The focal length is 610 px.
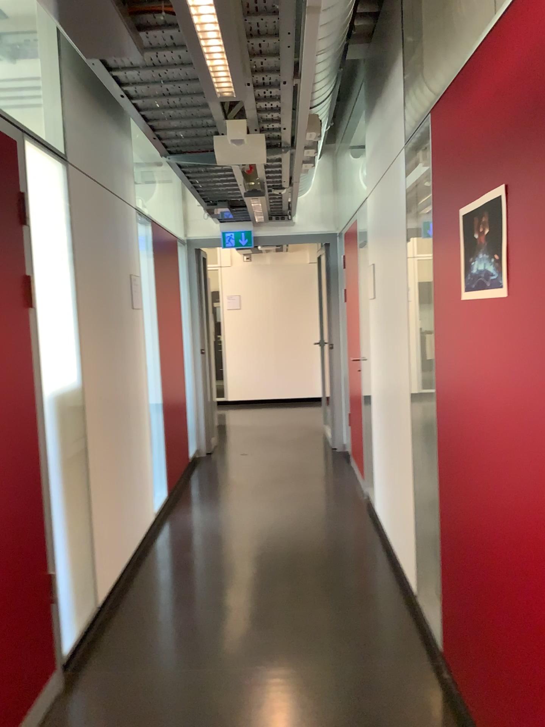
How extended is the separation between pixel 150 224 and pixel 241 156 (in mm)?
1618

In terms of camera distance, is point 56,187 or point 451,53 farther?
point 56,187

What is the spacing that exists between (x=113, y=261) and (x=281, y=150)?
3.67 feet

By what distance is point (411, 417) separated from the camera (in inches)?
109

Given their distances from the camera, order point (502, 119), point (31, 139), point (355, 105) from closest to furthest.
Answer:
point (502, 119)
point (31, 139)
point (355, 105)

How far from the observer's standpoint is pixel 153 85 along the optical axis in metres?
2.33

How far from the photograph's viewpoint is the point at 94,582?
9.43 feet

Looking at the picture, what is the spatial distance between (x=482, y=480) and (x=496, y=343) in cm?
42

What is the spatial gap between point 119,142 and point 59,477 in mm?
2057

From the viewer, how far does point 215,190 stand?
4293 millimetres

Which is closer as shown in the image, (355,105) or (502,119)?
(502,119)

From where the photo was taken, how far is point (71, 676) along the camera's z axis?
8.00 feet

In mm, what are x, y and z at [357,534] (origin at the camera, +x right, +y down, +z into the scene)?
(533, 1095, 3855)

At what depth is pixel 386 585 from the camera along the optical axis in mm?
3125

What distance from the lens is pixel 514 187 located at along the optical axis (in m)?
1.44

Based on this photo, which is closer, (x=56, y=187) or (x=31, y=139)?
(x=31, y=139)

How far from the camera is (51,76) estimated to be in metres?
2.67

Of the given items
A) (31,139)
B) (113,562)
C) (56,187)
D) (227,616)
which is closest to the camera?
(31,139)

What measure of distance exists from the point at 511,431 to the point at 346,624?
1.64 meters

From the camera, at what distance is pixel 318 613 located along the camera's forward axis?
2877 millimetres

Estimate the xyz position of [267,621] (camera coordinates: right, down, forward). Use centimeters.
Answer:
(-3, 121, 282)

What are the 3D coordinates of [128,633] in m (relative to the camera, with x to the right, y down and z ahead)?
(-0.66, 1.24, 2.77)

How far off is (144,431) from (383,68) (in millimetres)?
2595
